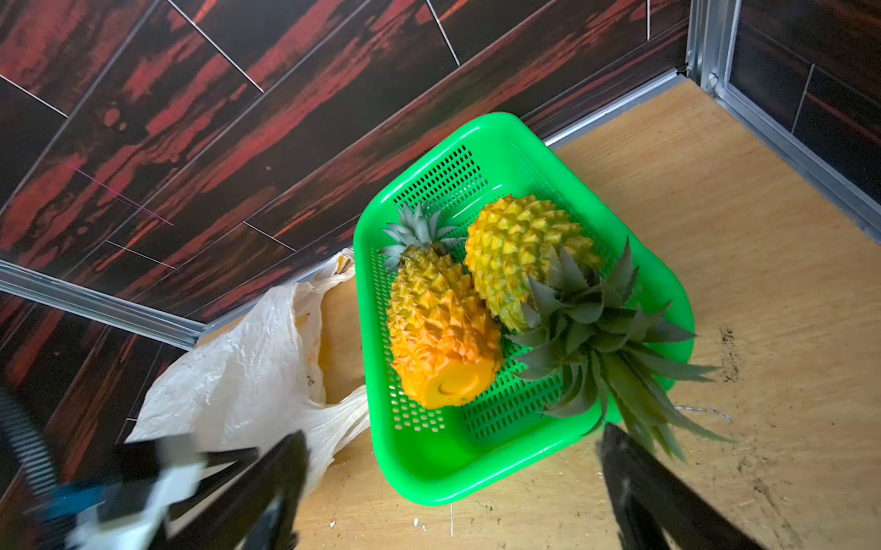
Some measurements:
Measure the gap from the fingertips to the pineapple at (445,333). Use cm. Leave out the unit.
17.2
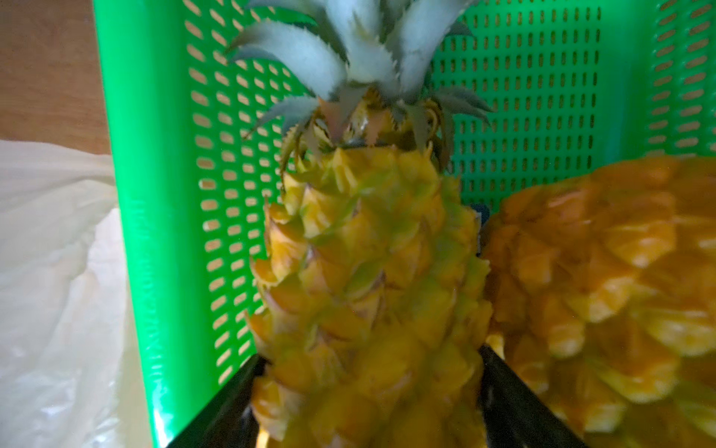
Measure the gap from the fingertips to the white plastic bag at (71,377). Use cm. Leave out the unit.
26.5
